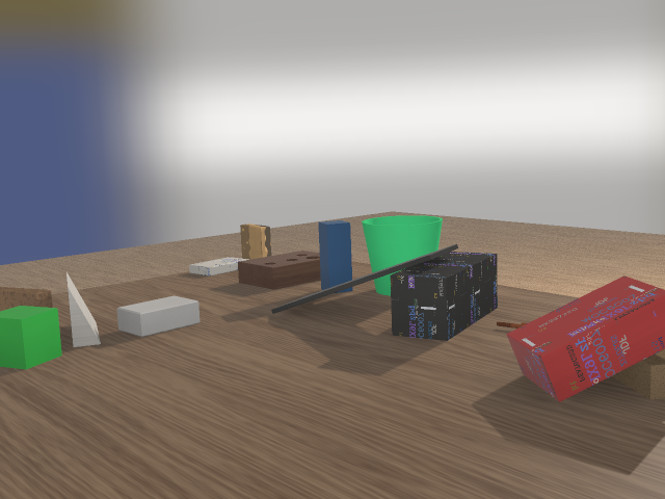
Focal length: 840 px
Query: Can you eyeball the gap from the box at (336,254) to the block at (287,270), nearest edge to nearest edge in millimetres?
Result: 42
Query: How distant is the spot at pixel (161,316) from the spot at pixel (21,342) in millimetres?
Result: 134
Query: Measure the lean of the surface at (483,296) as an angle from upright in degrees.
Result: 0
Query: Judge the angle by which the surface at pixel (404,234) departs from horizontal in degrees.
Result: 80
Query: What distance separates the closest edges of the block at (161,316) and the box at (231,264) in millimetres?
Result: 216
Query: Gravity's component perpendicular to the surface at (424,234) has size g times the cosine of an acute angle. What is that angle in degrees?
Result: 80
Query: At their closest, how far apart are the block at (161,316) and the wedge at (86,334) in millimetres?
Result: 18
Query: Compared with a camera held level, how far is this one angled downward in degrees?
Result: 9
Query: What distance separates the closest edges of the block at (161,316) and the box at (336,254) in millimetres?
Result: 164
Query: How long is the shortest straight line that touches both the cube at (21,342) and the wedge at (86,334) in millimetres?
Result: 24
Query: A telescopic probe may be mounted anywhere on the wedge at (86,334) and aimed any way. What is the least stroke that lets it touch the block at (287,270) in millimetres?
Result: 204
